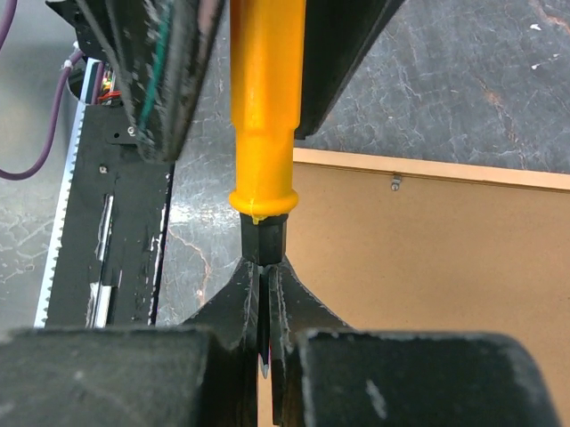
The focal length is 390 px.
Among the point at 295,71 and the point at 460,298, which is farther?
the point at 460,298

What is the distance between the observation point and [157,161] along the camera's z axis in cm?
9.9

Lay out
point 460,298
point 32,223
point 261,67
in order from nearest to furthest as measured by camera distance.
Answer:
1. point 261,67
2. point 460,298
3. point 32,223

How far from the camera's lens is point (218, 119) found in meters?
0.428

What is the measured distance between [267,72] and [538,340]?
1.205ft

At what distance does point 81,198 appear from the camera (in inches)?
16.34

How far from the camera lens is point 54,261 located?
402 mm

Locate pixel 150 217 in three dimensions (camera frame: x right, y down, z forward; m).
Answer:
(-0.145, 0.004, 0.407)

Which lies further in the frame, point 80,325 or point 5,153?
point 5,153

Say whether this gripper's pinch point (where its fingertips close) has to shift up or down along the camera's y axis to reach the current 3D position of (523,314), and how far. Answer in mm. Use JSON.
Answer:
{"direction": "down", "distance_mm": 72}

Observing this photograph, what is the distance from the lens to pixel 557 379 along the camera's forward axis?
33.4cm

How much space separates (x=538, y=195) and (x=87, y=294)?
0.455 meters

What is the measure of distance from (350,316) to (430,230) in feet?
0.363

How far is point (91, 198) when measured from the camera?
41.4 cm

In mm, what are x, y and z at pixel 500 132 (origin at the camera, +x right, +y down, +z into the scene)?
(217, -81, 395)

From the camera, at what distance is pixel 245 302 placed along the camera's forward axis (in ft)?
0.303

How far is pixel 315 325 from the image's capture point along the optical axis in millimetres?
78

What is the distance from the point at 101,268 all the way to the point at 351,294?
10.13 inches

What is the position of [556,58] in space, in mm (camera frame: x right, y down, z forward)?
(281, -161, 408)

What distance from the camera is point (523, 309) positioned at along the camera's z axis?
1.142 ft

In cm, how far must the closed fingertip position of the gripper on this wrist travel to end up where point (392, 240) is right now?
24.6

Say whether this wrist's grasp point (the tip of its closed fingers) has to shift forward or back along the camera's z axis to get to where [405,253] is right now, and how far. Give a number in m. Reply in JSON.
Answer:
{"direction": "forward", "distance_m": 0.216}

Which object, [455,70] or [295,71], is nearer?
[295,71]

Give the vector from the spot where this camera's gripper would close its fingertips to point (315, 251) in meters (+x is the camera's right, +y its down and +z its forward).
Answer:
(0.037, 0.019, 0.224)

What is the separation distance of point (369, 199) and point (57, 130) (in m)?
0.366

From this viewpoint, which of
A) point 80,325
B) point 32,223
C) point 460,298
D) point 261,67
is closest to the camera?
point 261,67

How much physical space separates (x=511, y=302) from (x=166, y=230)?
33.9 centimetres
